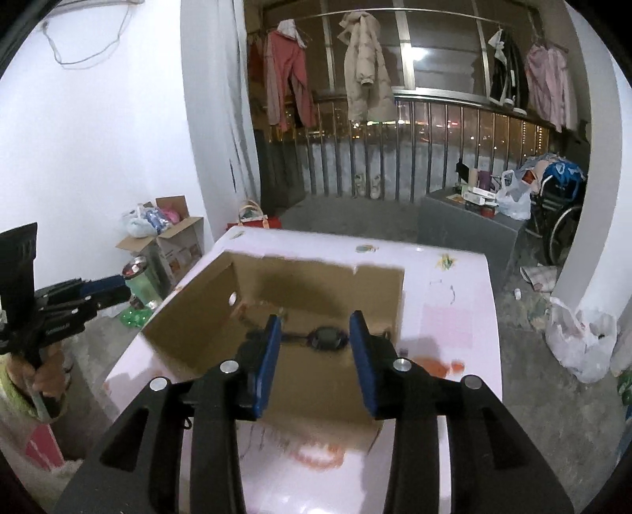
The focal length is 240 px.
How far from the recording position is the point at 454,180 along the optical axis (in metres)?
1.872

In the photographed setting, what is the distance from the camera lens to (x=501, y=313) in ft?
2.991

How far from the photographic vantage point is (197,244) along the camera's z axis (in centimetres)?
148.2

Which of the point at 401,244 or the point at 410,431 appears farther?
the point at 401,244

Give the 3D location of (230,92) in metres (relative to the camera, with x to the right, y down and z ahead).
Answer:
(-0.486, -0.993, 1.121)

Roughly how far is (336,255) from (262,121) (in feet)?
5.432

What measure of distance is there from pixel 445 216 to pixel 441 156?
3.862 feet

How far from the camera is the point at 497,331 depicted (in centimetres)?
31.6

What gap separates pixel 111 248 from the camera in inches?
46.25

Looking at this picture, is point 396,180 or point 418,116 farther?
point 396,180

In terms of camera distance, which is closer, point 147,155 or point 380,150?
point 147,155

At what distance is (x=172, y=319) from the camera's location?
12.33 inches

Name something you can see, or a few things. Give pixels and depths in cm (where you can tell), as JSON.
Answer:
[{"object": "open cardboard box", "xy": [186, 320], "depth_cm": 34.1}, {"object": "black watch", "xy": [328, 336], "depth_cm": 35.6}, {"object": "thin necklace", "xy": [453, 294]}, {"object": "wheelchair", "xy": [561, 222]}]

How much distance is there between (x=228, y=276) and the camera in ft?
1.394

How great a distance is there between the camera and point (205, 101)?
42.31 inches

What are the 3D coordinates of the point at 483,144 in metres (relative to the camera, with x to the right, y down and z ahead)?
(1.503, -1.027, 1.562)

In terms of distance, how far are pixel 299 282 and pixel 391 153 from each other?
2067mm

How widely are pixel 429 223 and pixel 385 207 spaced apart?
987 mm
